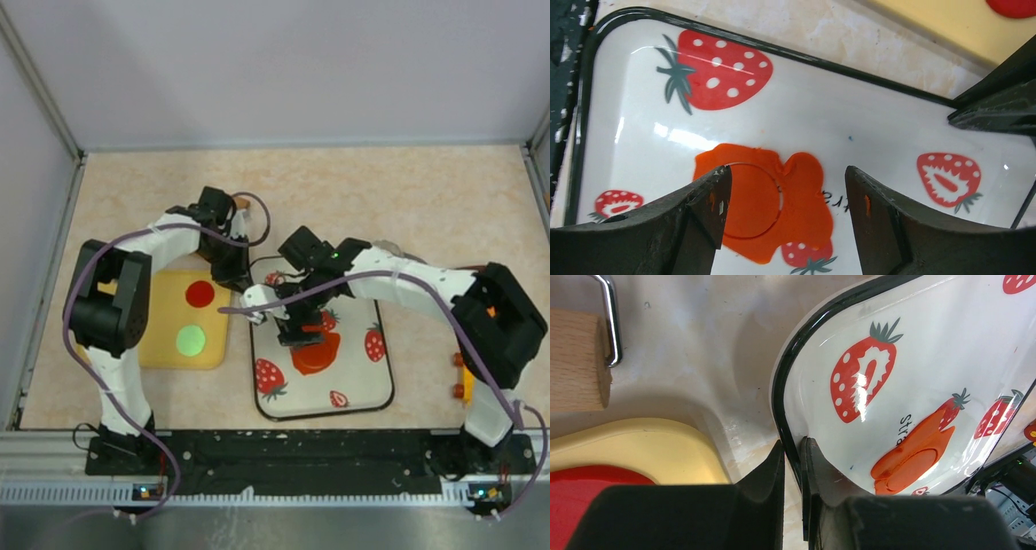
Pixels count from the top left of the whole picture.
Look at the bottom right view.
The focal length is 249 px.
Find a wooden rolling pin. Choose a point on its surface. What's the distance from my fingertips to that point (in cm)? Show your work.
Where the fingertips would meet: at (796, 444), depth ≈ 14.9 cm
Wooden rolling pin: at (578, 360), depth ≈ 6.7 cm
Forward = object depth - fingertip depth = 6.7 - 14.9 = -8.2 cm
Right of the fingertips ≈ -6.0 cm
Down from the fingertips ≈ -3.3 cm
Total distance = sqrt(forward^2 + right^2 + down^2) = sqrt((-8.2)^2 + (-6.0)^2 + (-3.3)^2) = 10.7 cm
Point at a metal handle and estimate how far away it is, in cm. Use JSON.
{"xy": [610, 321], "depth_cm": 7.5}
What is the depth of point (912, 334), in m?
0.15
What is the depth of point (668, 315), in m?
0.09
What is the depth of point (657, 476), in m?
0.13
